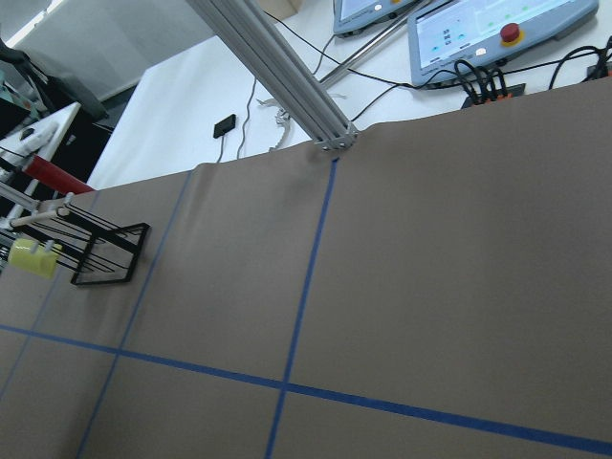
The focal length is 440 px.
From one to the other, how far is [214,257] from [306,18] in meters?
0.791

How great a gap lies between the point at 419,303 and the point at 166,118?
1212mm

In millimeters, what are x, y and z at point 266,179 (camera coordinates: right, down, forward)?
(-70, -91, 809)

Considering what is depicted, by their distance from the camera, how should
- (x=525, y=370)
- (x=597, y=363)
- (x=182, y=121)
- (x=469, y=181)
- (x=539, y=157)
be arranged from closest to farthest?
(x=597, y=363) < (x=525, y=370) < (x=539, y=157) < (x=469, y=181) < (x=182, y=121)

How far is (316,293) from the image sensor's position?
608 mm

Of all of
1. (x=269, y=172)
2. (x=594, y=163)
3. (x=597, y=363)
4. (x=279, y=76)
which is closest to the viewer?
(x=597, y=363)

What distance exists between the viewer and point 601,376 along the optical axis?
1.244ft

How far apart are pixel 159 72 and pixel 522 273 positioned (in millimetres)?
1637

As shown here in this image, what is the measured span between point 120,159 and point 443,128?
4.064 ft

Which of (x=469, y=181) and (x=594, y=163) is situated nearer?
(x=594, y=163)

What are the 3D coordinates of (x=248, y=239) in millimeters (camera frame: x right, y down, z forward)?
(-97, 18, 756)

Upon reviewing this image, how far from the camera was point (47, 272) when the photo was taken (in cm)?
93.2

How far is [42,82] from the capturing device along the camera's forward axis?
7.873 ft

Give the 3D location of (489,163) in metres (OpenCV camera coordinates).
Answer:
(0.227, -0.081, 0.545)

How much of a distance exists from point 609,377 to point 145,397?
637mm

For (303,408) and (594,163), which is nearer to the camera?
(594,163)

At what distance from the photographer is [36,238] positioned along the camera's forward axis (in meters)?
0.969

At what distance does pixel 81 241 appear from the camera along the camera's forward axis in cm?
111.8

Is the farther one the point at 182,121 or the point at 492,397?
the point at 182,121

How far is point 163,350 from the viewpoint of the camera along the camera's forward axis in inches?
29.40

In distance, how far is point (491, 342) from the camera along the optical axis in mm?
445

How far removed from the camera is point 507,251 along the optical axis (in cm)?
48.0

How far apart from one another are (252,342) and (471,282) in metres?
0.316
